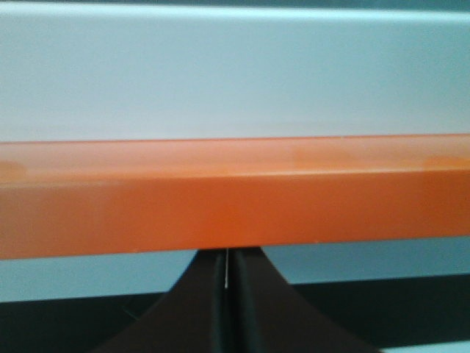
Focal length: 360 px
Operator: Where does the orange bar lie vertically with respect to the gripper's line of approach, according to the wrist camera, in cm? Round it.
Robot: 3cm up
Operator: The gripper must shift which way to line up with the orange bar, left or right?
Robot: left
Operator: what depth is the orange bar at
[cm] Round it.
Robot: 9cm
